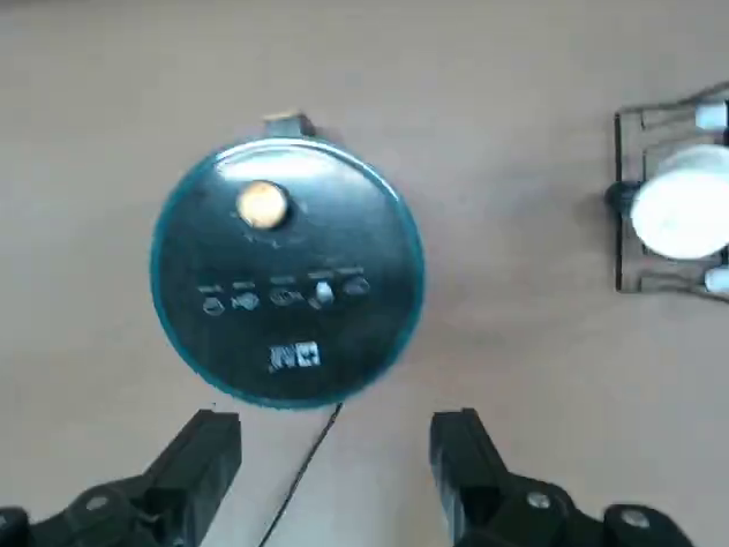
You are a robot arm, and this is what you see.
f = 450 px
What distance is pixel (572, 119) from the camera at?
Answer:
~55.1 cm
Can you tell how far pixel (21, 42) is from the camera?
Answer:
~58.5 cm
distance from camera to pixel (446, 155)?
Answer:
~56.9 cm
Is pixel (31, 44) nearer than 100 cm to the camera or not?
Answer:
yes
What's the depth to pixel (527, 461)?
Answer:
~61.6 cm
Give an estimate of the distance between pixel (21, 42) and pixel (81, 237).
Answer:
~26.0 cm
